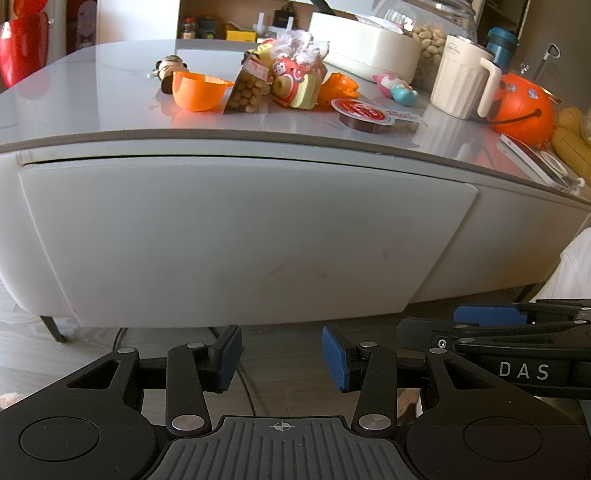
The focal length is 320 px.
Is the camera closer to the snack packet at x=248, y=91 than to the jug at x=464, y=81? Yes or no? Yes
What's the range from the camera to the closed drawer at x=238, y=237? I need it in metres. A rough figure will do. Estimated at 0.29 m.
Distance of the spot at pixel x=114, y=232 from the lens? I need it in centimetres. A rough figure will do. It's 25 cm away.
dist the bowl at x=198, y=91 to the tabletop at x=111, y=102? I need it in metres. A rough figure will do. Around 0.10 m, point to point.
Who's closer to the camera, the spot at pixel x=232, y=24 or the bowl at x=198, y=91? The bowl at x=198, y=91, it seems.
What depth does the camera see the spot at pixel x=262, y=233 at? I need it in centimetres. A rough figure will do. It's 29 cm away.
